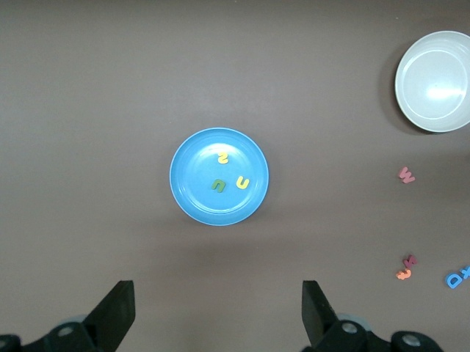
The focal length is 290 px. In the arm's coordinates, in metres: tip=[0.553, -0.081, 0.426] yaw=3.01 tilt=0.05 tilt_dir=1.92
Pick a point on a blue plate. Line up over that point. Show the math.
Blue plate: pixel (219, 174)
Going straight down, the gripper lands at: (227, 182)
Gap right in the picture ≈ -0.017 m
Gap up in the picture ≈ 0.017 m
Picture right, in the arm's axes = (cos(yaw), sin(yaw)) = (cos(3.01), sin(3.01)) = (-0.991, 0.131)
Picture up, in the arm's axes = (-sin(yaw), cos(yaw)) = (-0.131, -0.991)
Move = gap right · picture right + gap up · picture up = -0.017 · (-0.991, 0.131) + 0.017 · (-0.131, -0.991) = (0.015, -0.019) m
Target = tip + move = (0.553, -0.081) + (0.015, -0.019) = (0.568, -0.100) m
Distance to move = √(0.015² + (-0.019)²) = 0.024 m
Lined up to begin with (within 0.02 m)? 0.024 ≥ 0.02, so no
